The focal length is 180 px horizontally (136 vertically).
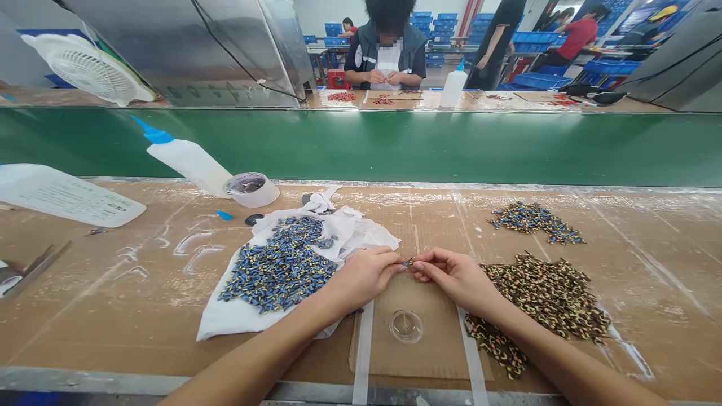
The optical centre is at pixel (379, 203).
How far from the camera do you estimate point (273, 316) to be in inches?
9.46

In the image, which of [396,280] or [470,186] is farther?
[470,186]

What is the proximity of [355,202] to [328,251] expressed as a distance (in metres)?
0.148

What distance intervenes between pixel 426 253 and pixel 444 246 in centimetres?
7.1

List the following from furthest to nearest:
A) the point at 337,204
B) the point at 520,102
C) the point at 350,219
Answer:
1. the point at 520,102
2. the point at 337,204
3. the point at 350,219

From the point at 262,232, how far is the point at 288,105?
0.841 meters

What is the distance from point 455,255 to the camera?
24.3 cm

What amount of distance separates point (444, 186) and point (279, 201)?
0.386m

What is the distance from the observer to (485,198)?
0.403 m

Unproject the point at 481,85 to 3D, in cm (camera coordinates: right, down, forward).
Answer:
(117.6, -180.2, 206.1)

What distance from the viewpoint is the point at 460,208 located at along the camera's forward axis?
1.247ft

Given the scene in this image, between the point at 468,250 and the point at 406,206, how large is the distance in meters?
0.157

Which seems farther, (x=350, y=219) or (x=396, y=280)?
(x=350, y=219)

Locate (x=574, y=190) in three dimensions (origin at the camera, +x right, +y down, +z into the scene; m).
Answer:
(0.473, -0.039, 0.432)

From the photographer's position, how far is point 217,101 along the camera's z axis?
0.795 metres

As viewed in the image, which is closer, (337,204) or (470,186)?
(337,204)

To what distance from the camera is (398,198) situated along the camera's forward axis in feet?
1.321

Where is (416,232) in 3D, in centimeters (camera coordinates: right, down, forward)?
(7.0, 7.4, 34.1)

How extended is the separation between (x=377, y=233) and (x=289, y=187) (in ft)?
0.871

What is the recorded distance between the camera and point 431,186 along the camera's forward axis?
0.438 meters

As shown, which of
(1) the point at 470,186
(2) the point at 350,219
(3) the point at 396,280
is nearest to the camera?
(3) the point at 396,280

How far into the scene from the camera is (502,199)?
0.402m

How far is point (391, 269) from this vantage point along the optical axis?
0.849 ft
